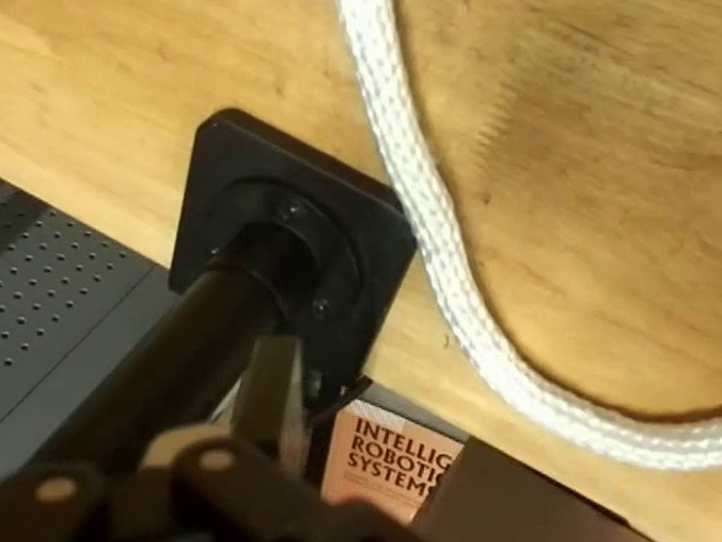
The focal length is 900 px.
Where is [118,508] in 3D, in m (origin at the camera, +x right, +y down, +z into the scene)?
(-0.030, 0.030, 0.114)

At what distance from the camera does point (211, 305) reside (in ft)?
0.833

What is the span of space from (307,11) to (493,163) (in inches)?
2.60

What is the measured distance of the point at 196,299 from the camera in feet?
0.840

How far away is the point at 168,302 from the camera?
1.083m

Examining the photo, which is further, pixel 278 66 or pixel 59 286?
pixel 59 286

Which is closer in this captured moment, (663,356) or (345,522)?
(345,522)

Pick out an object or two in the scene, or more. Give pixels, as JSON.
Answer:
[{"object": "thick white cord", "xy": [367, 21]}]

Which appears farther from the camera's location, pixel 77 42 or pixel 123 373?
pixel 77 42

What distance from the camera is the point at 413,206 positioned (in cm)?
25.8

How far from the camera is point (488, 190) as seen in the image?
9.99 inches

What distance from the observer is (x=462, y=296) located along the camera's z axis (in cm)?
27.0

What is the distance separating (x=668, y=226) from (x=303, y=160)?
4.12 inches

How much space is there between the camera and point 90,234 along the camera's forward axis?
3.658ft

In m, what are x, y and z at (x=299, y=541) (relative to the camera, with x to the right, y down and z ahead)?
(-0.006, 0.027, 0.092)

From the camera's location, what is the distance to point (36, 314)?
1.012 metres

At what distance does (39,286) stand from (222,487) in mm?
995

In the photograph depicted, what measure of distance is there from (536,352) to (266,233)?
3.61 inches
